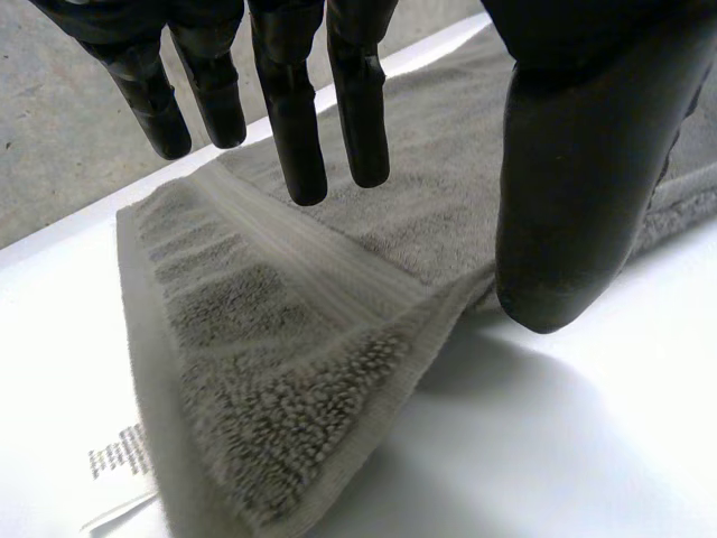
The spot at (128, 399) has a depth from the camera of 17.0 cm.
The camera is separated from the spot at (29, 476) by 15.1 cm.
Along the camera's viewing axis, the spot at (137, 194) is 53.3 cm out.
